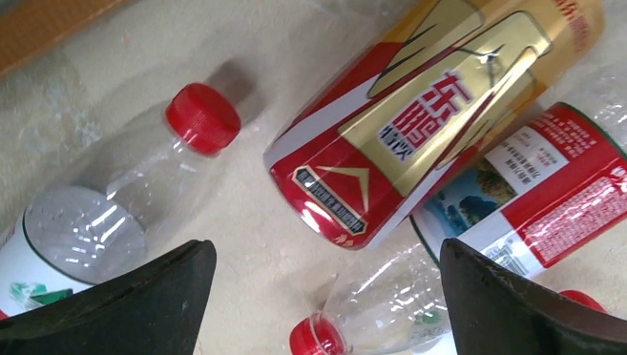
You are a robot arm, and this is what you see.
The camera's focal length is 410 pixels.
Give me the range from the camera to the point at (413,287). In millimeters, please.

199 mm

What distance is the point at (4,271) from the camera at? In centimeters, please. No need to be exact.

20 cm

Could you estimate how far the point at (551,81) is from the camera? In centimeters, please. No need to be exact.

16 cm

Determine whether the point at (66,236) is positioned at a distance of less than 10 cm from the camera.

no

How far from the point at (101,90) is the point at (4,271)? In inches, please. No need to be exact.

4 in

